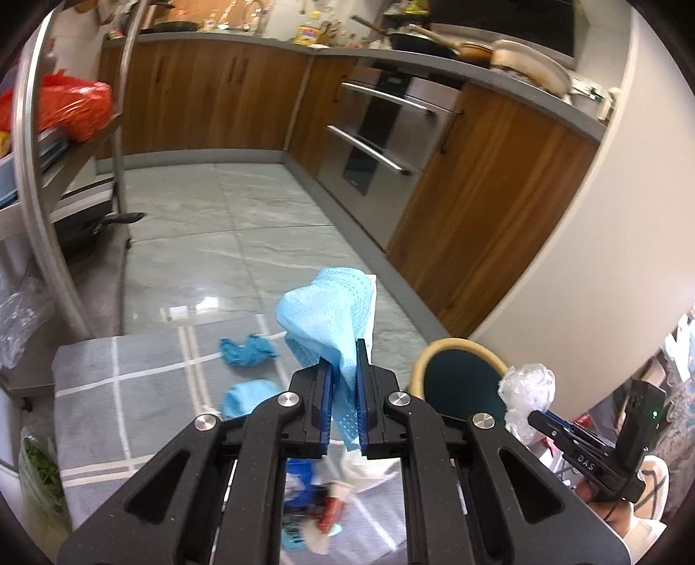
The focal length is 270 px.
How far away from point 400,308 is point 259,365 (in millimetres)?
628

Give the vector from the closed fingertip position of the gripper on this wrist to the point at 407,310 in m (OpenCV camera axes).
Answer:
(0.213, 0.048, 0.736)

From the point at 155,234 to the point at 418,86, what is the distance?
1027 millimetres

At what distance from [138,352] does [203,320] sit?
344 millimetres

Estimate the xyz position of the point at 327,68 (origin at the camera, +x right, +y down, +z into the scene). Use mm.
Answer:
(-82, -1092, 1013)

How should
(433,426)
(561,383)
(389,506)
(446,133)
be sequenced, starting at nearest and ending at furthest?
(433,426) → (389,506) → (561,383) → (446,133)

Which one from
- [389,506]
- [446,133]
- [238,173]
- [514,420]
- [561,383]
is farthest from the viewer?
[238,173]

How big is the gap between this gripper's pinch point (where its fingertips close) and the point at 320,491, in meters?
0.154

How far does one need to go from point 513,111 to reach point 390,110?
450 mm

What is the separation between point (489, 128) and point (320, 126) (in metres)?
0.886

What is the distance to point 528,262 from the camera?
505mm

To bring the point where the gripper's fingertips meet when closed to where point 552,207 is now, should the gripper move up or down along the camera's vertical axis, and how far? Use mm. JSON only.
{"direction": "up", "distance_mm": 202}

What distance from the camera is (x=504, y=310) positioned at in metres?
0.473

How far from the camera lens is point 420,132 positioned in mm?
690

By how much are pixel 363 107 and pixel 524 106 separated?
2.105 feet

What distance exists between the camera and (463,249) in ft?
2.142

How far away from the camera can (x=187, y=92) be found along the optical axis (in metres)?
0.935

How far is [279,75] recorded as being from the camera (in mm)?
1118

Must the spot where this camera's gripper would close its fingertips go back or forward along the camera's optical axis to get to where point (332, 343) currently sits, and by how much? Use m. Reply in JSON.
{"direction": "back", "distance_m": 0.031}

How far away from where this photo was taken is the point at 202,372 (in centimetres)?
31.6

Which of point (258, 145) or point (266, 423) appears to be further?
point (258, 145)

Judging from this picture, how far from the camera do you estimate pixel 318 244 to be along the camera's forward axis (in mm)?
1029

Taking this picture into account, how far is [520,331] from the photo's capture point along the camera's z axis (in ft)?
1.457

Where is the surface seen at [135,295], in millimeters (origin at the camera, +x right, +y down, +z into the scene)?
(-588, 30, 588)

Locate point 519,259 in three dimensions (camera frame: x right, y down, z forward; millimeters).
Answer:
(410, -61, 523)

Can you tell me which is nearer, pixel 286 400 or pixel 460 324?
pixel 286 400

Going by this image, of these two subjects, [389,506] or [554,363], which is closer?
[389,506]
